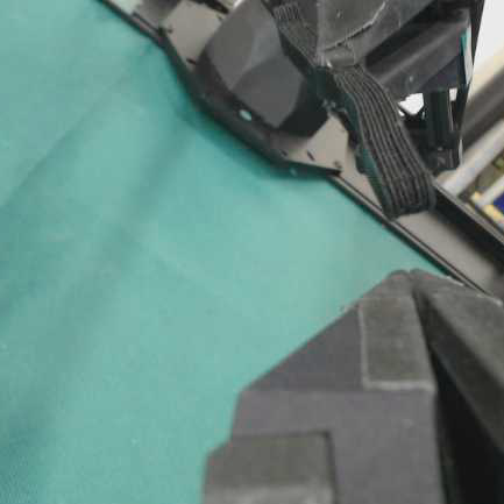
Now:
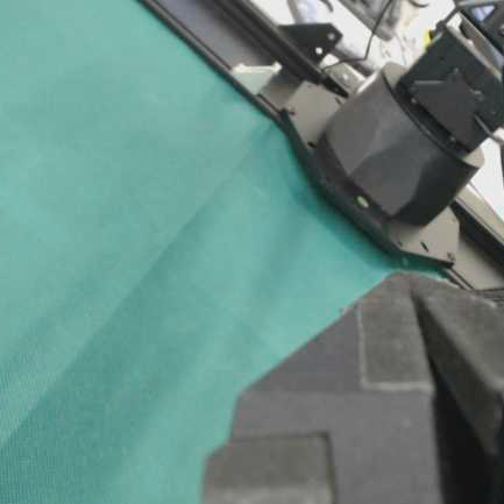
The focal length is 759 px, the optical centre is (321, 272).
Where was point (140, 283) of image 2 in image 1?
[12, 195]
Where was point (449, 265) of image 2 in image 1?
[337, 173]
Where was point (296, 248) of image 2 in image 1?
[178, 161]
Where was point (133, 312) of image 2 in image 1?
[6, 222]
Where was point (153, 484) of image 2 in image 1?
[34, 376]
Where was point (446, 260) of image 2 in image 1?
[332, 167]
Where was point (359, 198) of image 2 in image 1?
[241, 112]
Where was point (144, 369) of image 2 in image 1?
[21, 274]
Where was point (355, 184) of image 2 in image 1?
[237, 98]
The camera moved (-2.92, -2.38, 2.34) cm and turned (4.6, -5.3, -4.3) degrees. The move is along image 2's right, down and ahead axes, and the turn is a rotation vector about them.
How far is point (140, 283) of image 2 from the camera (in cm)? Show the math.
In image 1: (12, 195)
Lens distortion: small
Without the rotation = (12, 195) rotated by (-4.6, 5.3, 4.3) degrees = (97, 238)
Shift in y = 238 − 283 = -45 px
Pixels from centre = 238 − 272 = -34 px
Depth = (focal length × move down − pixels from centre × move ahead) ÷ shift = (759 × (-2.38) − (-34) × 2.34) ÷ (-45) = (-1806.42 − (-79.56)) ÷ (-45) = -1726.86 ÷ (-45) = 38.4 cm
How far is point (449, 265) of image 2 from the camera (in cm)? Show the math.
In image 1: (337, 173)
Lens distortion: small
Without the rotation = (337, 173) rotated by (-4.6, 5.3, 4.3) degrees = (412, 238)
Shift in x = 412 − 449 = -37 px
Pixels from centre = 412 − 321 = 91 px
Depth = (focal length × move right − pixels from centre × move ahead) ÷ shift = (759 × (-2.92) − 91 × 2.34) ÷ (-37) = (-2216.28 − 212.94) ÷ (-37) = -2429.22 ÷ (-37) = 65.7 cm
